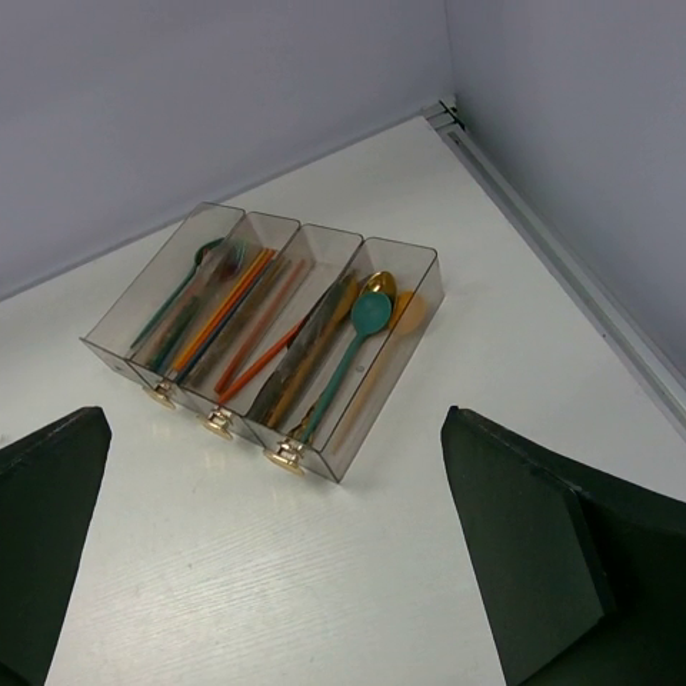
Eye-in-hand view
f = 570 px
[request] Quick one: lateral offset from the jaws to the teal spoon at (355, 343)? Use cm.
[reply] right by 8.0
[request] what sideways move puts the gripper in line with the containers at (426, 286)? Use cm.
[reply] right by 14.2
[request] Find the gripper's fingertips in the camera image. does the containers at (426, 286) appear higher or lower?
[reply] higher
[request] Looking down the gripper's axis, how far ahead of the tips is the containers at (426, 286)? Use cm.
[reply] 30.0
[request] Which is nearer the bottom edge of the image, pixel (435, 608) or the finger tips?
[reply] pixel (435, 608)
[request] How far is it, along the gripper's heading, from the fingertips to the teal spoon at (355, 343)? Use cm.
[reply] 27.5
